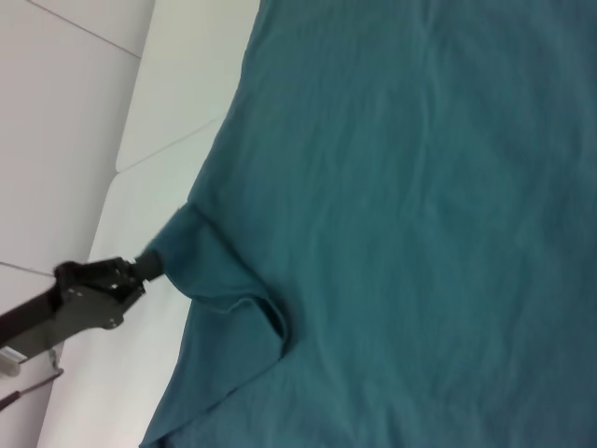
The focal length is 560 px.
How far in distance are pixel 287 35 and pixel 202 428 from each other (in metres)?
0.369

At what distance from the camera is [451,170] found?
0.339 metres

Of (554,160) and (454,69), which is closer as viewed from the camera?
(554,160)

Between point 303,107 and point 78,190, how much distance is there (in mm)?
508

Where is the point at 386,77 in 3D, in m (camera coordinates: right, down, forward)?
(0.060, -0.109, 0.415)

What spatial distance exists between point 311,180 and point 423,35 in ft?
0.440

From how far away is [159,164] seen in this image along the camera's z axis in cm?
72.6

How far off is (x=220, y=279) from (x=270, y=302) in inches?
2.90

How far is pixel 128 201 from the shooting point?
77.7 centimetres

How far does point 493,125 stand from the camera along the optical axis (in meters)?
0.324

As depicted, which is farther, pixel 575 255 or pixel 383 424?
pixel 383 424

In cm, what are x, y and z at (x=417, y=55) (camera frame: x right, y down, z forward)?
(7.8, -11.9, 39.5)

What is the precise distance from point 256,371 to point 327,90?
234 millimetres

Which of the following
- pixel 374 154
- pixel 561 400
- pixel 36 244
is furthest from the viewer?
pixel 36 244

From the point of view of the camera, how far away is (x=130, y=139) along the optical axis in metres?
0.860

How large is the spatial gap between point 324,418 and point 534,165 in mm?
197

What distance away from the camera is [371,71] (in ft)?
1.416

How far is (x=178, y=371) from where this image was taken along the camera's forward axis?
0.494 meters

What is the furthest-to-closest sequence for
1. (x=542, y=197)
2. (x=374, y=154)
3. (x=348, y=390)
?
(x=374, y=154)
(x=348, y=390)
(x=542, y=197)

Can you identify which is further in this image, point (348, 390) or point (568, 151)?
point (348, 390)

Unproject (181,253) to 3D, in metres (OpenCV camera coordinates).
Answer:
(-0.113, 0.025, 0.518)

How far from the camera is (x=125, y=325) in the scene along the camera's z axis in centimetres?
65.3

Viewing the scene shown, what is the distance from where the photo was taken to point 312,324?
15.53 inches
